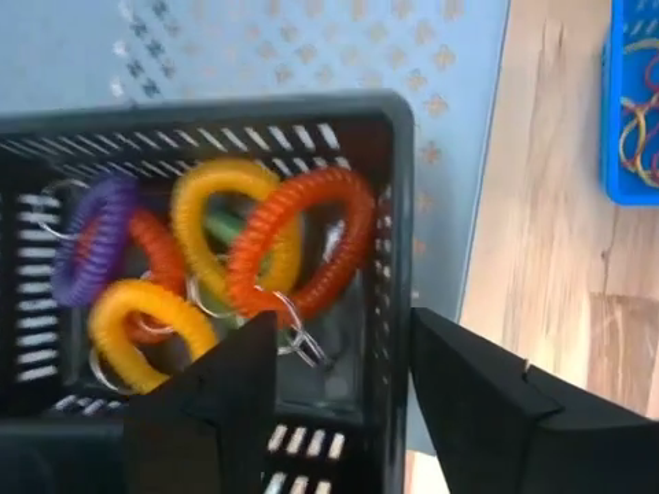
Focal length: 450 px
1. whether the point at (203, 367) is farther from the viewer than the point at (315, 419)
no
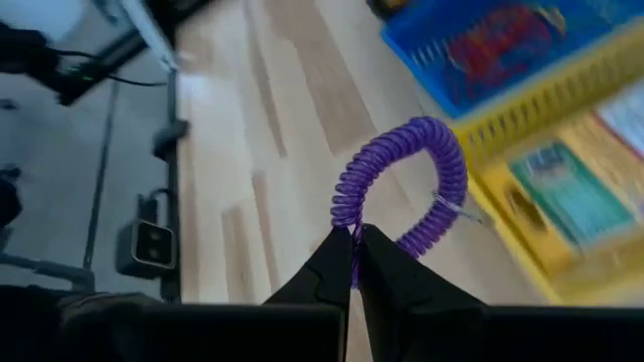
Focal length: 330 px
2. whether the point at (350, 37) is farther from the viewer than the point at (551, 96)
yes
